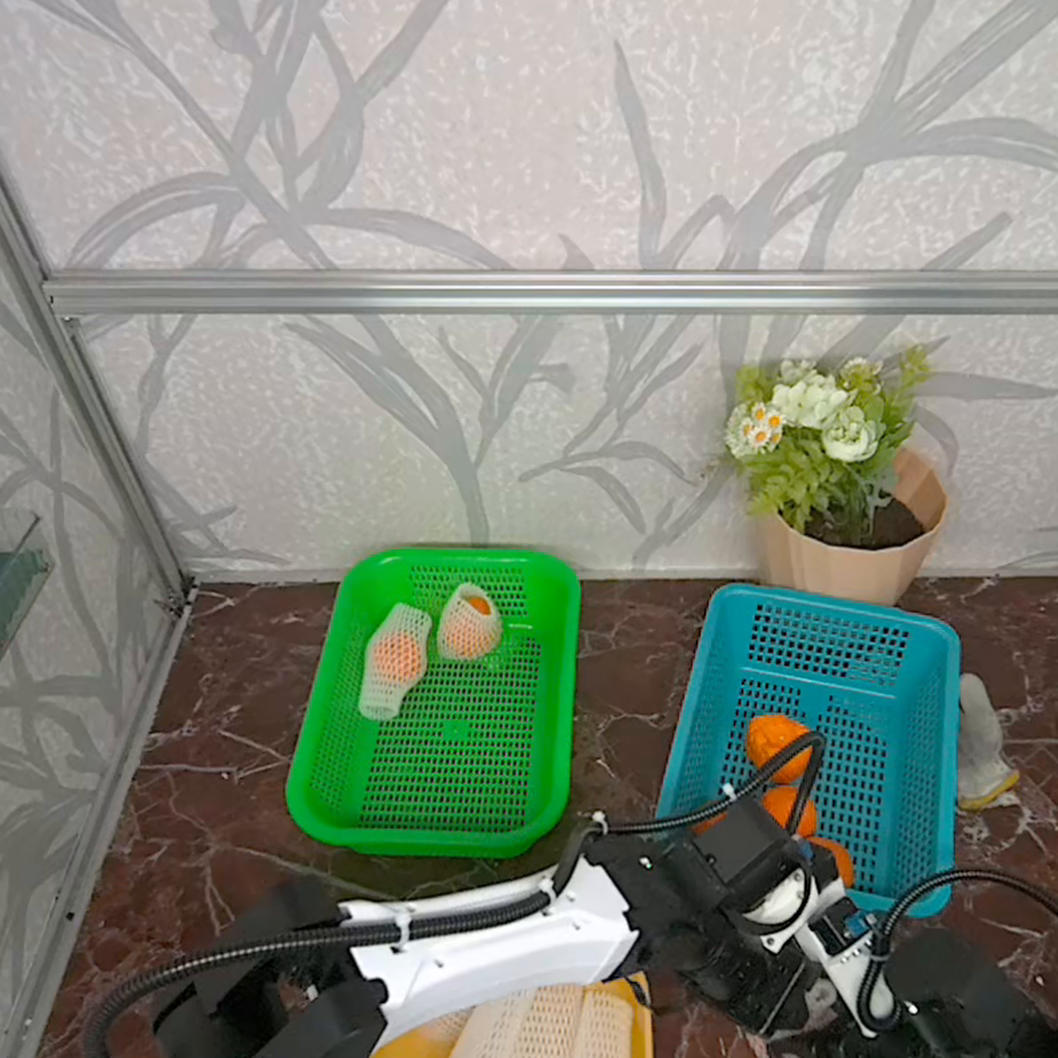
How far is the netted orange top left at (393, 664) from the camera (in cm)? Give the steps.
Edges: (379, 721), (407, 606)
Actual size ≈ 13.2 cm
Size in pixels = √((407 − 379)² + (721 − 606)²) = 118 px
Focal length ≈ 980 px
Depth = focal length × actual size ÷ size in pixels = 980 × 13.2 ÷ 118 = 109.6 cm
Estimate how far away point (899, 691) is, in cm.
108.9
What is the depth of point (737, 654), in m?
1.110
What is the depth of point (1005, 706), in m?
1.105
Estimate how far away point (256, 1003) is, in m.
0.497
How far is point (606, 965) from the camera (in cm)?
58.1
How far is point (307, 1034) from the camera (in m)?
0.445
